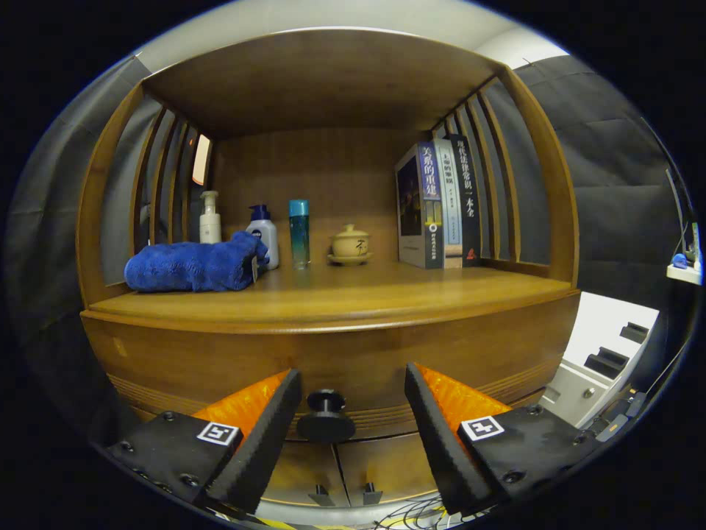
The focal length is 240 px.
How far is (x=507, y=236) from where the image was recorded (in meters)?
0.32

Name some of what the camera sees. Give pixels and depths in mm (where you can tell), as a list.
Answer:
- lidded tea cup (350,244): 435 mm
- countertop (345,298): 203 mm
- teal bottle (298,232): 432 mm
- folded blue towel (194,266): 216 mm
- black round knob (325,416)

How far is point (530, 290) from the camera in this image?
0.624 feet

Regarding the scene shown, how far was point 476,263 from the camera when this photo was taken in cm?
36.8

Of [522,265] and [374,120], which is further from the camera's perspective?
[374,120]

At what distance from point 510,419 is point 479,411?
0.02 meters

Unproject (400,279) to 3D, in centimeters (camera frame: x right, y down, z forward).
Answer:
(5.7, 2.0, 28.8)

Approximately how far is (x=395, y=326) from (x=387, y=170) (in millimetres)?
459

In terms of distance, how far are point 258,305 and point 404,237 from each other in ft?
1.16

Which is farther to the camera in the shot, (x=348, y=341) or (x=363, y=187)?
(x=363, y=187)

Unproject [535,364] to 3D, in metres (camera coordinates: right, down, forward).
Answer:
(0.198, 0.119, 0.181)

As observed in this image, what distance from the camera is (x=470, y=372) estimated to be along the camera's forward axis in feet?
0.56

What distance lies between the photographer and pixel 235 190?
473mm

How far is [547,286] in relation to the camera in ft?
0.64

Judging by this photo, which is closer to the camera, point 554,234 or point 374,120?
point 554,234

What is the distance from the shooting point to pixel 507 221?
318 mm

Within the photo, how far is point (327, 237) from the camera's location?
51.2cm

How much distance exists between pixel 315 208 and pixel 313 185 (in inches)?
2.41
